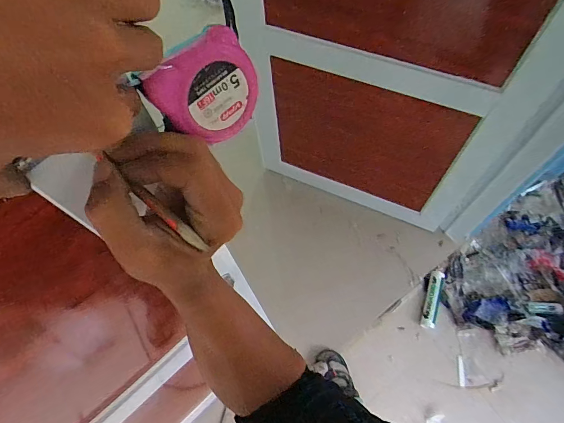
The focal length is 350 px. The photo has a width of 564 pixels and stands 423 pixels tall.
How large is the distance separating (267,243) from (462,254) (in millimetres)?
834

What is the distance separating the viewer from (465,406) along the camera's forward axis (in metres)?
1.26

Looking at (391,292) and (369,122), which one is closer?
(369,122)

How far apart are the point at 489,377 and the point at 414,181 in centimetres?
77.1

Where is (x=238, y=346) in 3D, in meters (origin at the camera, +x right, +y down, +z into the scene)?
(-0.041, 0.126, 0.330)

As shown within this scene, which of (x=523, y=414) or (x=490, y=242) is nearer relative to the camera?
(x=523, y=414)

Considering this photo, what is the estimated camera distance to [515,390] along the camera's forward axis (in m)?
1.27

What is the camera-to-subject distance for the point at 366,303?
56.66 inches

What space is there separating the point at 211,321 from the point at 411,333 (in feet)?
4.14

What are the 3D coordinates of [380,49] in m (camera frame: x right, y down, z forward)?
(0.362, -0.597, 1.303)

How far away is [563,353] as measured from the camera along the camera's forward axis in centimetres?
133.0

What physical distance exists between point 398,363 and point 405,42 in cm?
116.8

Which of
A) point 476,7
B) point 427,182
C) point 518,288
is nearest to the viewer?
point 476,7

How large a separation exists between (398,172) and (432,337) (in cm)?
64.3

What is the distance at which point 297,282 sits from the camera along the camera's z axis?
150.4 centimetres

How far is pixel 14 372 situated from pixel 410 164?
1813 mm

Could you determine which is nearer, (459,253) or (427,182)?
(427,182)

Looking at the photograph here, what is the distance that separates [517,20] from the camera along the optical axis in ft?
2.34

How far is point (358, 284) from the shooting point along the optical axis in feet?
4.79

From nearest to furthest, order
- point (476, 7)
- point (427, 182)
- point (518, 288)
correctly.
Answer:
point (476, 7), point (427, 182), point (518, 288)

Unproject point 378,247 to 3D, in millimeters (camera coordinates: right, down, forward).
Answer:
(408, 151, 1486)

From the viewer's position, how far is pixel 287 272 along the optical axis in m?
1.52

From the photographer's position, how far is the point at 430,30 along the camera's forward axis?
107.2 cm
